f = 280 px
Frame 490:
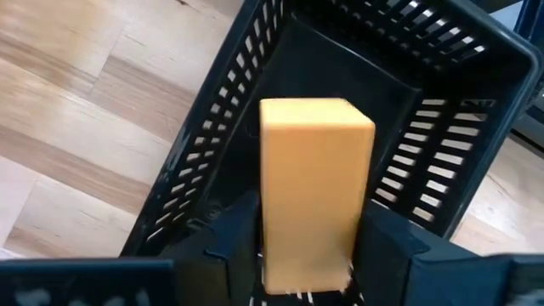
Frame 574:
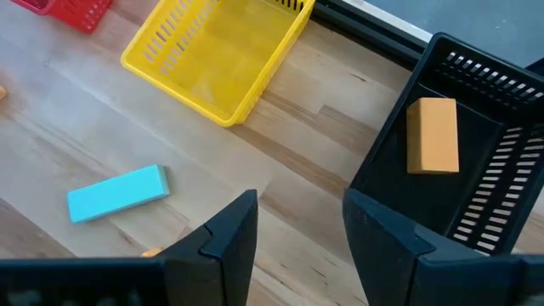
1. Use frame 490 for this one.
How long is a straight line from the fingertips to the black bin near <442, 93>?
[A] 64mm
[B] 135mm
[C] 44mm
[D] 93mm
D
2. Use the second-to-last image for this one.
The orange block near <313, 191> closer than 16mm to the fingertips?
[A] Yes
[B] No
B
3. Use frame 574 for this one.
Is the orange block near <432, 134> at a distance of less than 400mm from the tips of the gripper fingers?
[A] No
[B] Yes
B
